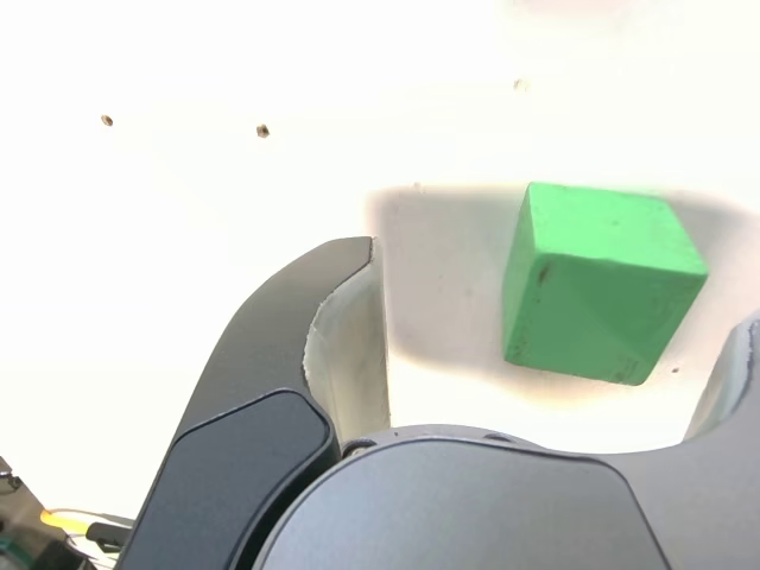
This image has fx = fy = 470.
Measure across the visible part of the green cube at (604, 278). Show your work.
Physical size ≈ 5.4 cm
Endpoints: (587, 377), (620, 194)
Apparent size = √((620 - 587)² + (377 - 194)²) = 186 px
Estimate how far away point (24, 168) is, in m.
0.184
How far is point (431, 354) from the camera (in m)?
0.195
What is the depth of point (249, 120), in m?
0.151
